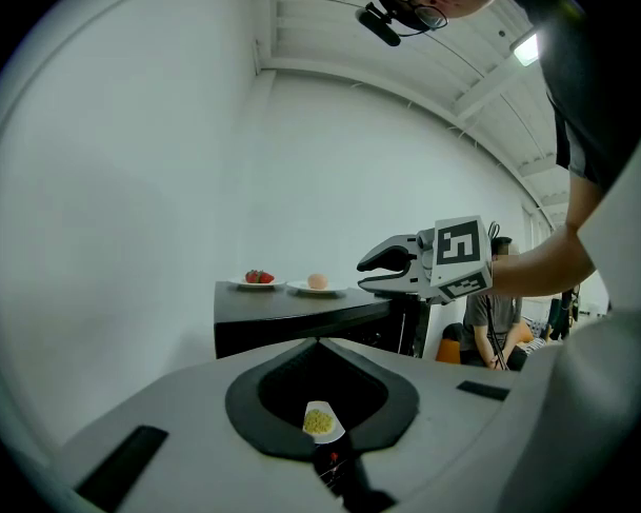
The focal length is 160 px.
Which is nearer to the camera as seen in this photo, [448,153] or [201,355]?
[201,355]

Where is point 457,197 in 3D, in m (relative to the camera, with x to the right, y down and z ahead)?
(1.262, -0.550, 1.171)

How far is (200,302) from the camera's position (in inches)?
27.18

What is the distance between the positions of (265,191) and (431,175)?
51.30 inches

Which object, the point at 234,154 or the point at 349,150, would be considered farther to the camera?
the point at 349,150

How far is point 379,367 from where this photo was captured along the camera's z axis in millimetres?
62

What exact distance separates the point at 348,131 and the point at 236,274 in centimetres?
123.4

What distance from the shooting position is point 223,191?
2.658ft

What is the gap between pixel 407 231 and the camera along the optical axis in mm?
1049

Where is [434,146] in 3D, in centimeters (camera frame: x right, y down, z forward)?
(105.9, -102.2, 114.0)

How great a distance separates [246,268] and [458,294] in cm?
89.4

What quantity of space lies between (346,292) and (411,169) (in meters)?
1.22

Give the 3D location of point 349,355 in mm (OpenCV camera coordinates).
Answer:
(17, 54, 78)

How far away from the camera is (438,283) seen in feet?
0.50

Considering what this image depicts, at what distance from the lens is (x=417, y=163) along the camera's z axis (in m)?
1.09

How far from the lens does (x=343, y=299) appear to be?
0.974 feet

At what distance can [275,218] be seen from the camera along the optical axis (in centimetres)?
88.2

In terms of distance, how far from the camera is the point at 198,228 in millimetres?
704

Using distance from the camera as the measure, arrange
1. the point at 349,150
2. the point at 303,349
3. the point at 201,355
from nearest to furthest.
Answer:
the point at 303,349 → the point at 201,355 → the point at 349,150

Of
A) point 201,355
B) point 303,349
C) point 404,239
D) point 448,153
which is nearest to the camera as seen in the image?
point 303,349

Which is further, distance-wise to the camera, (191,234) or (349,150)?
(349,150)

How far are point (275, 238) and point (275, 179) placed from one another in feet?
1.19

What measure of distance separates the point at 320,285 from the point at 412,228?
3.219 feet
